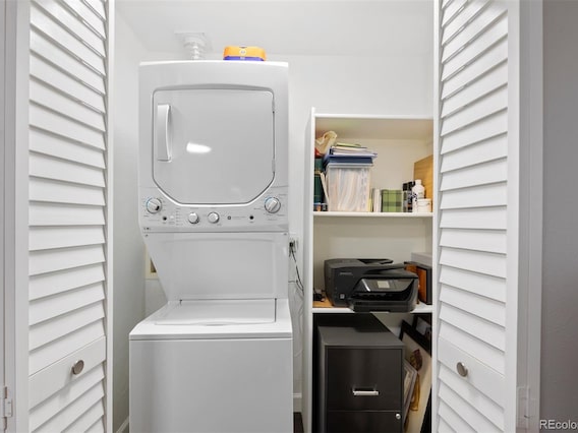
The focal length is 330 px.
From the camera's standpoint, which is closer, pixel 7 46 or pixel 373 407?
pixel 7 46

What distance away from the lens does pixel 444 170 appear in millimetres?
1008

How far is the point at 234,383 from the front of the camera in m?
1.27

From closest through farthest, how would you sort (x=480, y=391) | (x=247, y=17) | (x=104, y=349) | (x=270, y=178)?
(x=480, y=391), (x=104, y=349), (x=270, y=178), (x=247, y=17)

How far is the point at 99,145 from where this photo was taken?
986 millimetres

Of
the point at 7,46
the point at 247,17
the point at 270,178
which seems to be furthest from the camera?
the point at 247,17

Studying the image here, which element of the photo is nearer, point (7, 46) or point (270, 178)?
point (7, 46)

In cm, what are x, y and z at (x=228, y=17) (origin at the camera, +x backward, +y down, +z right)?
(-179, -108, -33)

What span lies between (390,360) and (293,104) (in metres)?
1.65

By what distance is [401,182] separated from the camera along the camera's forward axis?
225 centimetres

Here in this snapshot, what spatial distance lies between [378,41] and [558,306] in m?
1.85

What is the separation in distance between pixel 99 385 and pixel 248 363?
0.52 m

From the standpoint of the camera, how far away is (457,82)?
3.09 ft

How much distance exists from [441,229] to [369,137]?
1306mm

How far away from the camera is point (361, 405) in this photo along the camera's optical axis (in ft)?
5.28

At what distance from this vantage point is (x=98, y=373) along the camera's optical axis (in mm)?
979

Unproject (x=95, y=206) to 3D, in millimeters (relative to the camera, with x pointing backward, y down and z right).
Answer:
(-976, -29, -583)

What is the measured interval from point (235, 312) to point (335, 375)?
0.59m

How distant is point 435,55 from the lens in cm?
106

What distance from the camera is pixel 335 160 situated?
1.86 meters

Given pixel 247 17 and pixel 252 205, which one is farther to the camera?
pixel 247 17

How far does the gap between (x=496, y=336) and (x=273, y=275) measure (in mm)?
1022

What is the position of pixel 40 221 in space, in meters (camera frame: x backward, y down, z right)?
(-0.75, 0.01, -0.58)
